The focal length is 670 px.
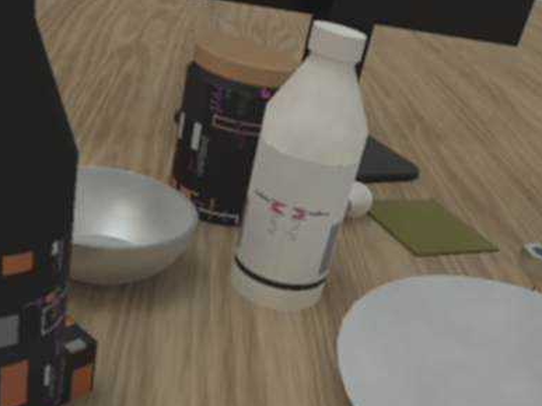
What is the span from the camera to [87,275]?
1.246ft

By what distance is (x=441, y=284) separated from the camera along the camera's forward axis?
46.5 cm

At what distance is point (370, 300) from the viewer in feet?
1.384

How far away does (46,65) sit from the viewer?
20.7 centimetres

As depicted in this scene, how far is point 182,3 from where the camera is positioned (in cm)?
127.4

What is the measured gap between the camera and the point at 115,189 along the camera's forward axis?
0.461m

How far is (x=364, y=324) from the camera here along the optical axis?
39.8 cm

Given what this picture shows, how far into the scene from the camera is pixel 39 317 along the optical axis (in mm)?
224

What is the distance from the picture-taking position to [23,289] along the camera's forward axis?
213mm
